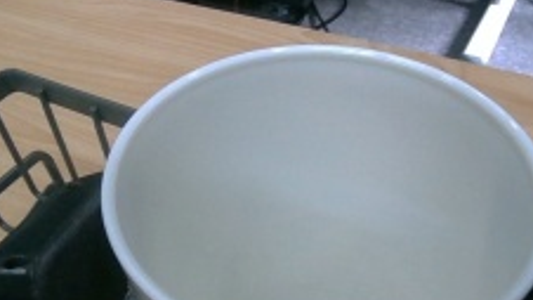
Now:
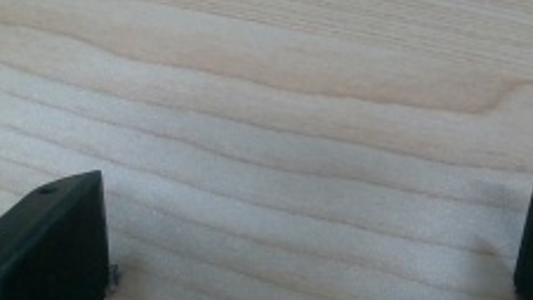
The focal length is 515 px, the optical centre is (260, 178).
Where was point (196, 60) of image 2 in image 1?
out of view
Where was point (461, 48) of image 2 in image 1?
out of view
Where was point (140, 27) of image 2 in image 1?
out of view
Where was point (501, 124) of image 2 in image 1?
out of view
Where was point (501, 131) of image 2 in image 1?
out of view
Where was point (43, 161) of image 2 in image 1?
out of view
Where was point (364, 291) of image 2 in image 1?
out of view
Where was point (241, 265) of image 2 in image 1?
out of view
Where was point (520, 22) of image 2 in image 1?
out of view
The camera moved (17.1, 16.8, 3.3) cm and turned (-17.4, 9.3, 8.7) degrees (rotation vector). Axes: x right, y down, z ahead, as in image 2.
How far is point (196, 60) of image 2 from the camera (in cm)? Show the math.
Match in image 1: out of view, so can't triangulate
Estimated depth ≈ 12.8 cm
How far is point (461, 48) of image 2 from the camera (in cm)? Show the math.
Match in image 1: out of view, so can't triangulate
Estimated depth ≈ 12.9 cm
